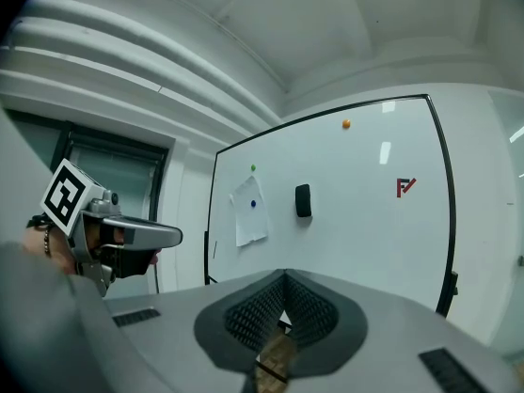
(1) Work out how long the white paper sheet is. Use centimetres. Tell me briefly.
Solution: Looks like 29.9 cm.
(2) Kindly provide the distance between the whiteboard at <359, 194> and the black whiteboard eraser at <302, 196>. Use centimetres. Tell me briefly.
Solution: About 18.8 cm, straight-line.
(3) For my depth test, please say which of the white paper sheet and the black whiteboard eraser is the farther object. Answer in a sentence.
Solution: The white paper sheet is further away.
